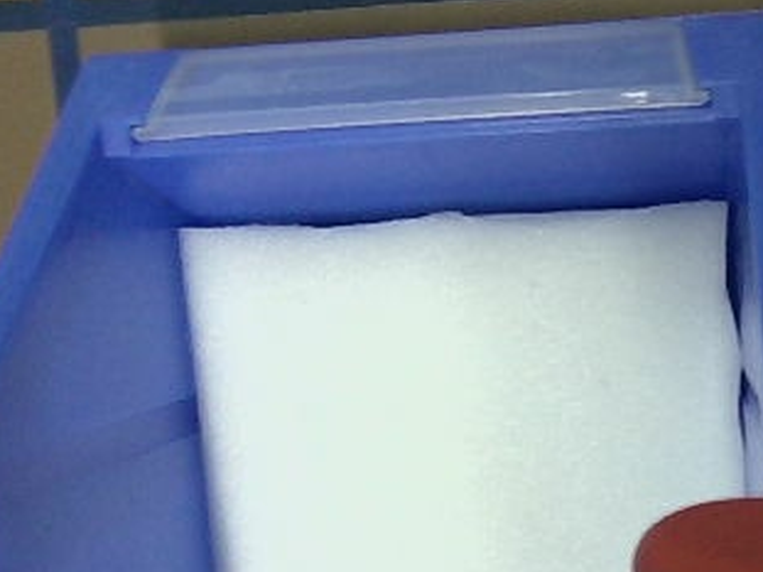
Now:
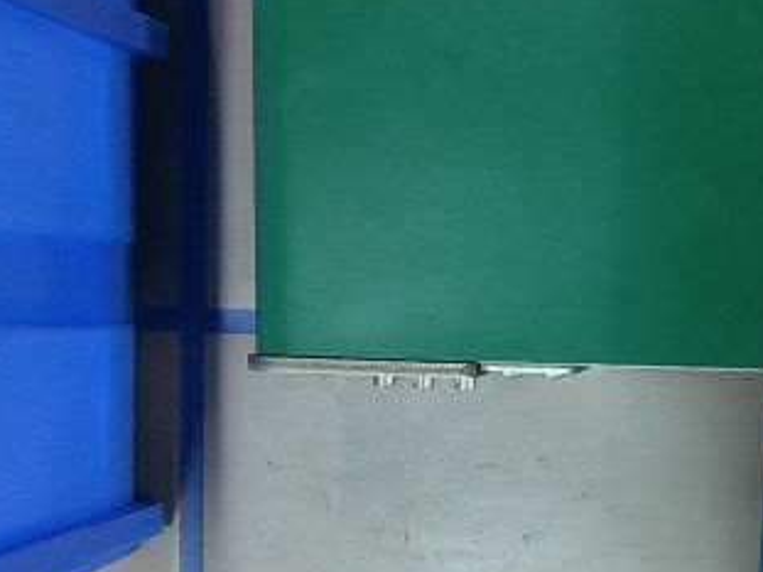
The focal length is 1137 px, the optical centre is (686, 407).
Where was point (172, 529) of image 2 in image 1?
out of view
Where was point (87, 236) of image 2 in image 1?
out of view
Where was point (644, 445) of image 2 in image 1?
out of view
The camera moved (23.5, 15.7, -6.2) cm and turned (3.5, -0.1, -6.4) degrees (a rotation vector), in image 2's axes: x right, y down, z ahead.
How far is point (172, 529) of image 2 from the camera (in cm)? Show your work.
Same point in image 1: out of view, so can't triangulate
Depth by eye ≈ 47.1 cm
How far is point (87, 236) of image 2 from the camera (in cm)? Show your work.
Same point in image 1: out of view, so can't triangulate
Depth by eye ≈ 41.8 cm
